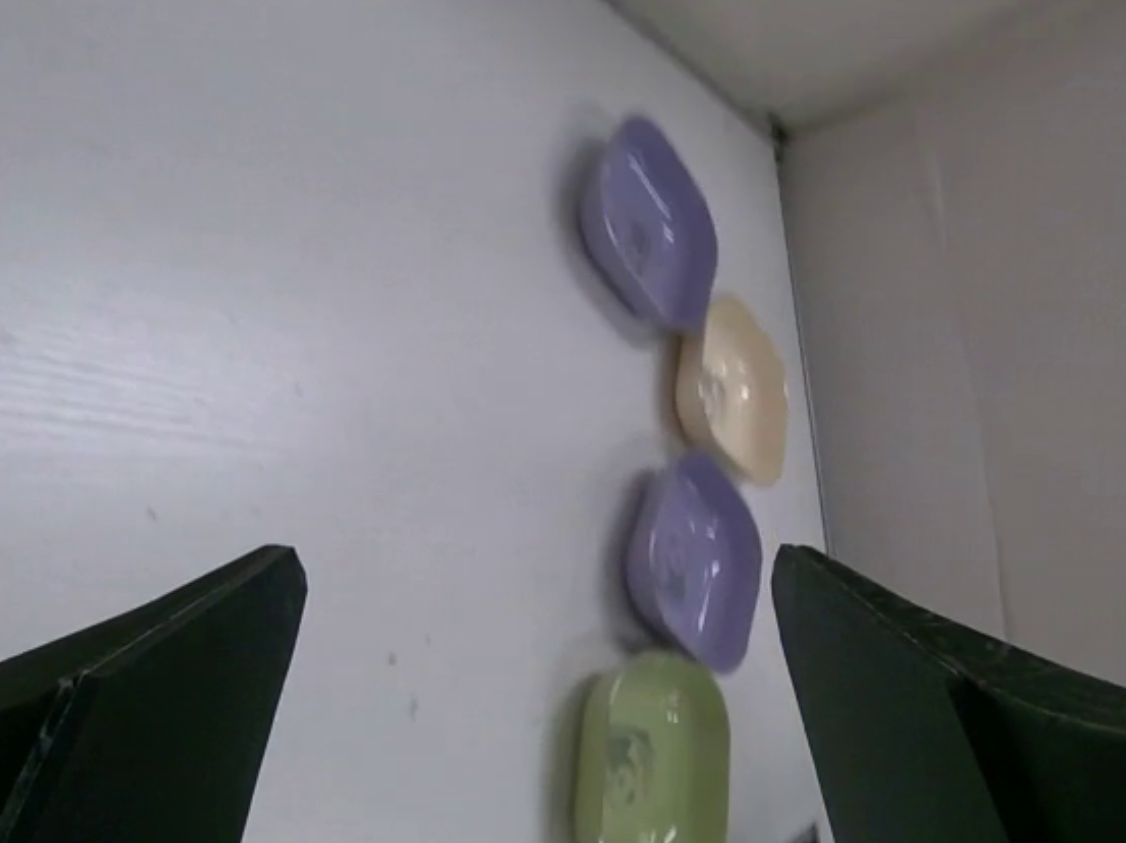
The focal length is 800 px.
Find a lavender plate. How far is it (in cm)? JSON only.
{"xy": [648, 227], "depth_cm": 62.9}
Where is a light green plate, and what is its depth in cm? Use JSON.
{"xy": [656, 736], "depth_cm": 53.5}
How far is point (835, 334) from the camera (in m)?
0.903
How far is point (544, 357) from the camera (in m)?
0.509
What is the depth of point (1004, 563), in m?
0.799
